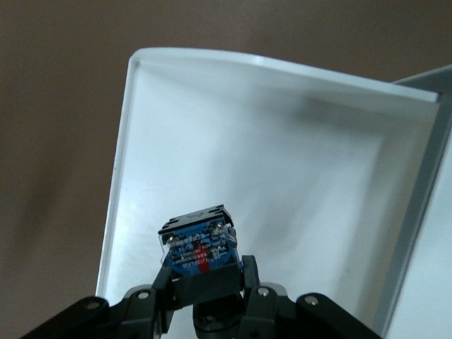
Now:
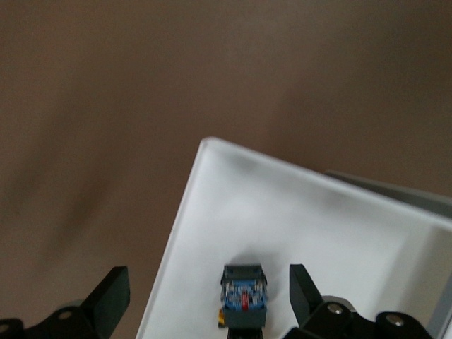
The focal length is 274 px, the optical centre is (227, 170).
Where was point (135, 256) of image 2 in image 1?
hidden
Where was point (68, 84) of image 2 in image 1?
[13, 53]
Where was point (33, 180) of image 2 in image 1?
out of view
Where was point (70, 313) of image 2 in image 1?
on the gripper
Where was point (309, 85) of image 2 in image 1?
[273, 20]
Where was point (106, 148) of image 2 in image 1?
[66, 119]
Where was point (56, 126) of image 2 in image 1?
[9, 102]
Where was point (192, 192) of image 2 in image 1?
[131, 123]
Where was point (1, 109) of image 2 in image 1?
out of view
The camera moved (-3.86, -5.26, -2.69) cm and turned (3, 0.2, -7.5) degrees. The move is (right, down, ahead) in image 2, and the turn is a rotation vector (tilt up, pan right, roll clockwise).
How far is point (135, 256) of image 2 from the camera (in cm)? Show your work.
Match in image 1: hidden, so can't triangulate
Depth by eye ≈ 46.4 cm
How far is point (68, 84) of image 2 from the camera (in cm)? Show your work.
Match in image 1: (13, 53)
Lens distortion: small
With the camera's turn undone = (13, 53) rotated by (-3, -0.2, 7.5) degrees = (32, 43)
Parallax in y = 43 − 84 = -41 px
Pixels from centre = 43 − 170 = -127 px
Depth = (focal length × move down − pixels from centre × move ahead) ÷ parallax = (274 × (-5.26) − (-127) × (-2.69)) ÷ (-41) = (-1441.24 − 341.63) ÷ (-41) = -1782.87 ÷ (-41) = 43.5 cm
